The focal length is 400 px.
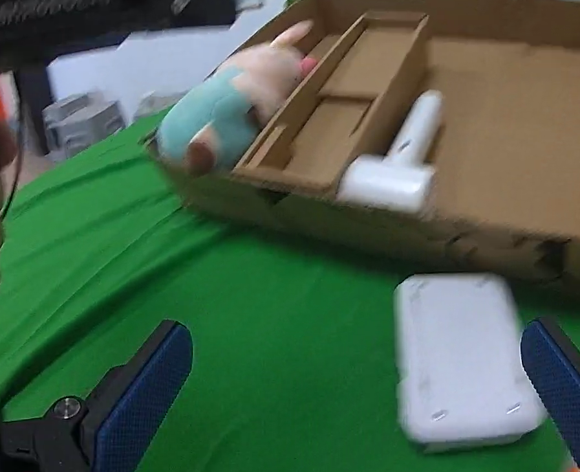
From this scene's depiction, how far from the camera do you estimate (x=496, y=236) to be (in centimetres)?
20.4

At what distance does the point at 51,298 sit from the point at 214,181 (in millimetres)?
176

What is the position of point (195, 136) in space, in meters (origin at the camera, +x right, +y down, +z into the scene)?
(-0.073, -0.073, 0.290)

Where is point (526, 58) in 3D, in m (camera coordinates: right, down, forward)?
(0.258, -0.197, 0.351)

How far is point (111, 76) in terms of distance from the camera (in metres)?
2.245

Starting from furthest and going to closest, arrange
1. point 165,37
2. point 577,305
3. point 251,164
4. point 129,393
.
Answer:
point 165,37 > point 251,164 > point 577,305 > point 129,393

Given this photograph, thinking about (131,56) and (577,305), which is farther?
(131,56)

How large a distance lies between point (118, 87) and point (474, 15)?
7.889ft

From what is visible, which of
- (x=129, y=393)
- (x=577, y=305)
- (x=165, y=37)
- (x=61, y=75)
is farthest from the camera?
(x=61, y=75)

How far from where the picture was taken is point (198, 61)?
1.763 meters

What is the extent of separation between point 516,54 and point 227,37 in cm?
150.7

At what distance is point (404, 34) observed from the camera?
0.353 m

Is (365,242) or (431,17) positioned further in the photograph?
(431,17)

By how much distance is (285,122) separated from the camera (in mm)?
305

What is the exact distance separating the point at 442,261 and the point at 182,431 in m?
0.195

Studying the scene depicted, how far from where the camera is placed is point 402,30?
0.358 metres

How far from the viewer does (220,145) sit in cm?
29.5

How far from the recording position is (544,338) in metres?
0.088

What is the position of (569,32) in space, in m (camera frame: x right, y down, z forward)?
(0.318, -0.237, 0.329)

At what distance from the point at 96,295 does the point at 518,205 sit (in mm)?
326

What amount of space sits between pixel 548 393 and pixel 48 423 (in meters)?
0.120

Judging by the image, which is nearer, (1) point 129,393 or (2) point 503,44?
(1) point 129,393

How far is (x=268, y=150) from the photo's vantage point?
28.9 cm
